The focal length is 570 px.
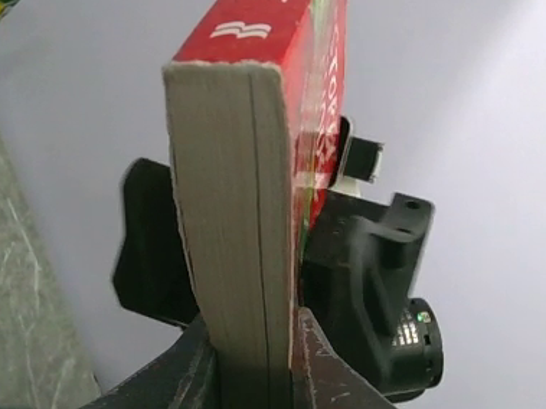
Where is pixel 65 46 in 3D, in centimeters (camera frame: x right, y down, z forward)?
(-29.9, -22.7, 83.8)

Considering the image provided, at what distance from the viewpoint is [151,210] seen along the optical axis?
205 mm

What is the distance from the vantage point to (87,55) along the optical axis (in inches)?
32.74

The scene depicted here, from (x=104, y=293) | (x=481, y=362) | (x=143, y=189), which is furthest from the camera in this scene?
(x=104, y=293)

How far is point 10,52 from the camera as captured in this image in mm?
852

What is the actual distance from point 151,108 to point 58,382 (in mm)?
387

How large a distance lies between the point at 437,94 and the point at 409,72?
1.86 inches

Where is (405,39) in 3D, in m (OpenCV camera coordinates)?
(0.180, -0.222, 0.779)

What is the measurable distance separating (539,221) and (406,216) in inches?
22.06

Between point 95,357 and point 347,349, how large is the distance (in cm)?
67.1

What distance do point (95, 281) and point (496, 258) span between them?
1.837 feet

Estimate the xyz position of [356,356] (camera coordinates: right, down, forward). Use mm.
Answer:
(31, 57, 206)

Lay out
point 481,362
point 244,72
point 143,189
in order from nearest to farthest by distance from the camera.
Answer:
point 244,72
point 143,189
point 481,362

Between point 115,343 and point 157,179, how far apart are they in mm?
660

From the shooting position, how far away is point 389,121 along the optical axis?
77.8cm

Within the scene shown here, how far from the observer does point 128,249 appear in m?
0.22

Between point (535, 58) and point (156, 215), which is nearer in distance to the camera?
point (156, 215)

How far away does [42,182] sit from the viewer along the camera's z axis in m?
0.83

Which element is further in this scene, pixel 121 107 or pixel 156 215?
pixel 121 107

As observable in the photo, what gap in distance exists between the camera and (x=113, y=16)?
82.9cm

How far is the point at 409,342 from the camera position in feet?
1.03

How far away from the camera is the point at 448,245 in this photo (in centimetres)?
75.7

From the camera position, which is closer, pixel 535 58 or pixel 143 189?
pixel 143 189
